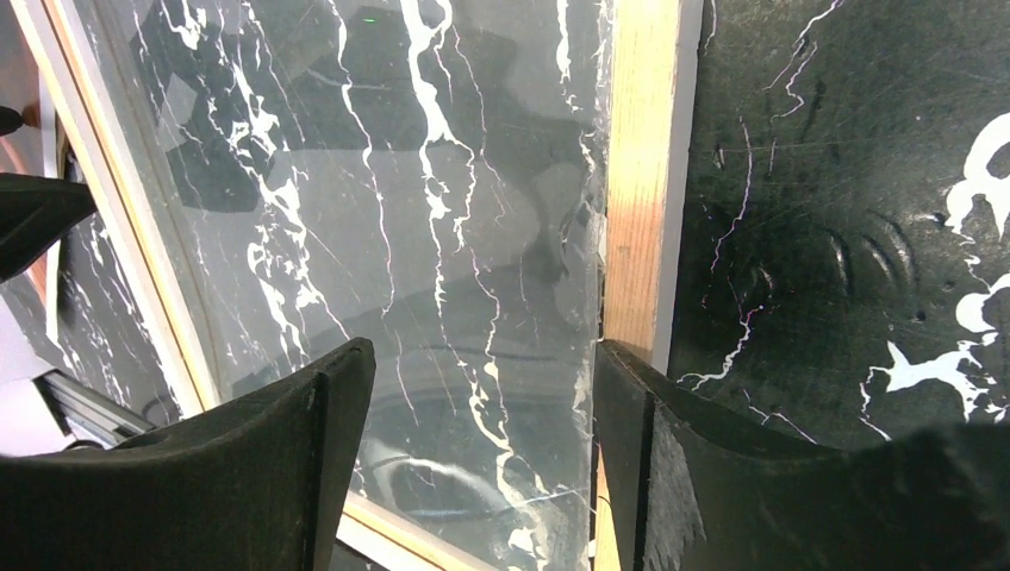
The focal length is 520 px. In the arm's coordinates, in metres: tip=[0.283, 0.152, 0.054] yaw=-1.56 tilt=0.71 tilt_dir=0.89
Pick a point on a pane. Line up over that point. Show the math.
Pane: pixel (359, 136)
Where the gripper would land: (547, 297)
Gap right in the image ~ -0.082 m
Gap up in the image ~ 0.048 m
Image right, in the arm's axes = (cos(yaw), sin(yaw)) = (cos(-1.56), sin(-1.56)) = (0.011, -1.000)
Image up, in the arm's axes = (-sin(yaw), cos(yaw)) = (1.000, 0.011)
Move = gap right * image right + gap up * image up = -0.082 * (0.011, -1.000) + 0.048 * (1.000, 0.011) = (0.047, 0.083) m
New position = tip + move = (0.283, 0.152) + (0.047, 0.083) = (0.330, 0.235) m
Distance to move = sqrt(0.047**2 + 0.083**2) = 0.095 m
Lined up before moving (within 0.02 m)? 0.095 >= 0.02, so no
